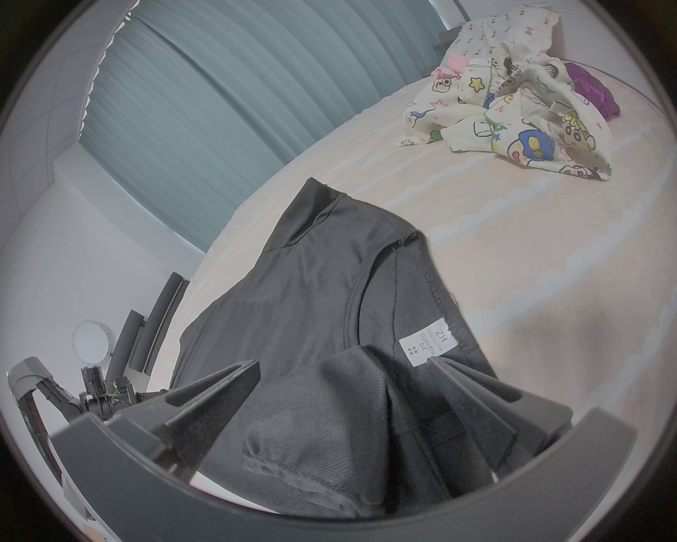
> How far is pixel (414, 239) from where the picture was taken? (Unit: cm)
14.3 cm.
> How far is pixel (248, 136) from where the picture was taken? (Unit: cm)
117.1 cm.
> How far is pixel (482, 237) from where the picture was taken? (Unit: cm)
11.6 cm.
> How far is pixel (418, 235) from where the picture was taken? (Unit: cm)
14.1 cm.
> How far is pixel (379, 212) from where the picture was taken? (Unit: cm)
18.4 cm.
